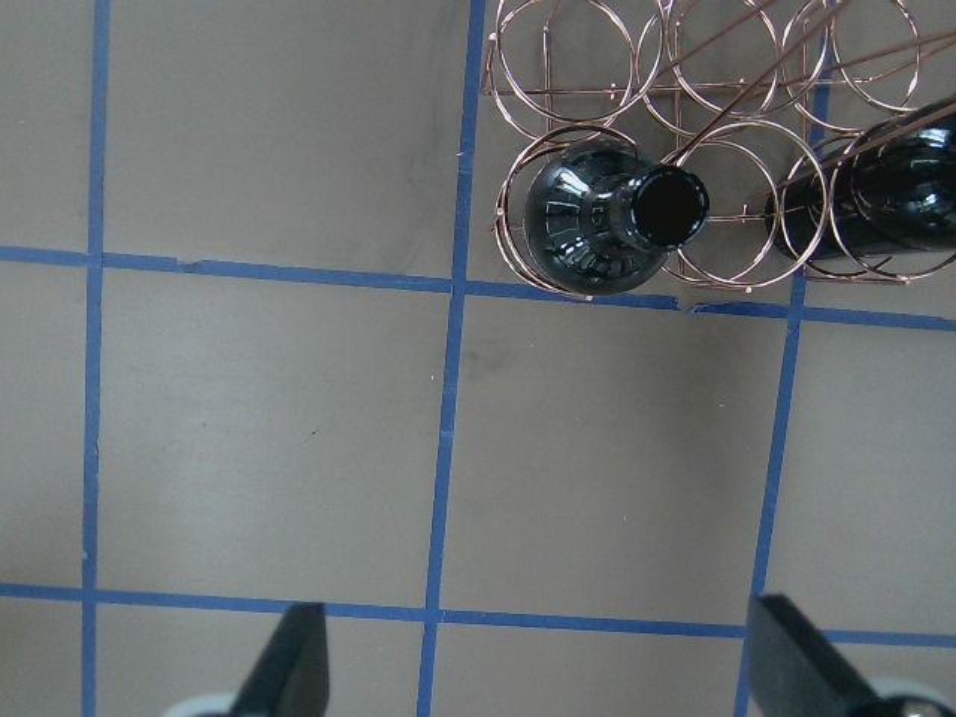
The bottle near (602, 242) lies roughly 0.17 m from the fingertips.
